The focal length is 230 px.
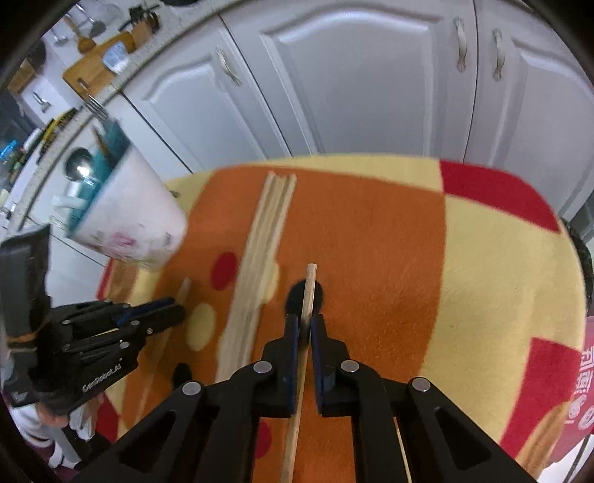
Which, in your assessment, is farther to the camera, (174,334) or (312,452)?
(174,334)

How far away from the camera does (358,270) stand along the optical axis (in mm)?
155

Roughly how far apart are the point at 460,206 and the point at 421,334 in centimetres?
10.6

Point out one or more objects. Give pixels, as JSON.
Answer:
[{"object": "fork", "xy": [95, 106]}, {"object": "spoon", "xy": [80, 164]}]

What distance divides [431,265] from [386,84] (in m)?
0.379

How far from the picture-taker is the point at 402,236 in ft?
0.505

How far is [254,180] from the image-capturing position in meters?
0.230

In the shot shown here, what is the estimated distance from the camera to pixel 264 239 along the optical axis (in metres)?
0.188

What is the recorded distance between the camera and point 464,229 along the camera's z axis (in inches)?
5.46

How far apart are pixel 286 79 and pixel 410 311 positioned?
1.557 feet

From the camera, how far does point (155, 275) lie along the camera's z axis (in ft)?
0.739

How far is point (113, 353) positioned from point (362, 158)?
25.5 cm

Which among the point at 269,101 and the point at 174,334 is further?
the point at 269,101

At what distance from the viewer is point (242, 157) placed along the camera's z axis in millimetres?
645

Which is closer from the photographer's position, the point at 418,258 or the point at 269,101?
the point at 418,258

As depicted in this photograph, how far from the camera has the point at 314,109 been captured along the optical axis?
41.6cm

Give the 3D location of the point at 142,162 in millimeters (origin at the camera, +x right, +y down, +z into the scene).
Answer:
(-150, -96, 165)

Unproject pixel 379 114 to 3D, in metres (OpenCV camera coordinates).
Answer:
(0.166, -0.306, 0.378)
